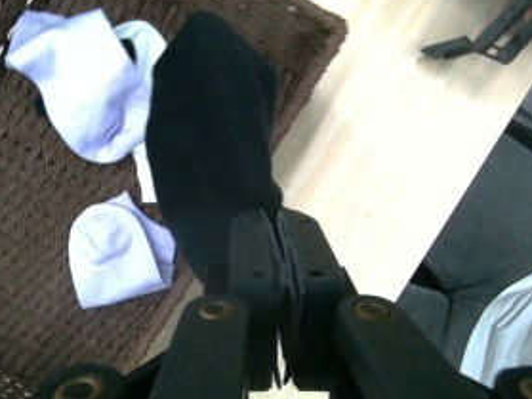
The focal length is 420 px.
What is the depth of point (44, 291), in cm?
38.5
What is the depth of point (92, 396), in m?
0.055
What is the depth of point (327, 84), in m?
0.389
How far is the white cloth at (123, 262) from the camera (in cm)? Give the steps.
Actual span ≈ 8.7 cm
Opposite edges: (106, 202), (133, 296)
Span in the image = √((133 − 106)² + (296 − 202)²) = 98 px
Depth = focal length × actual span ÷ span in the image = 420 × 8.7 ÷ 98 = 37.3 cm
